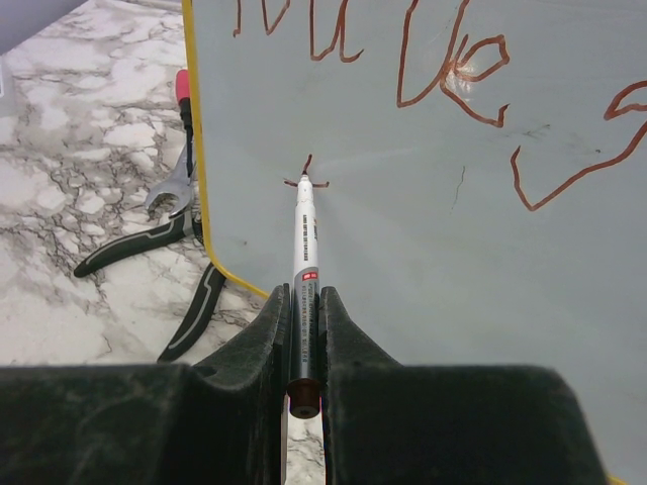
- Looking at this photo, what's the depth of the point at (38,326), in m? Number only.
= 0.30
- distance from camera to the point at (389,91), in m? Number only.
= 0.17
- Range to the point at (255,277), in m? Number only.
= 0.29
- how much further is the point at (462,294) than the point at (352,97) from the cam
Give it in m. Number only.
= 0.03
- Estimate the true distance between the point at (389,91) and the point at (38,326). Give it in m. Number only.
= 0.31
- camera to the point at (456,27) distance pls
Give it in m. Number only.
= 0.14
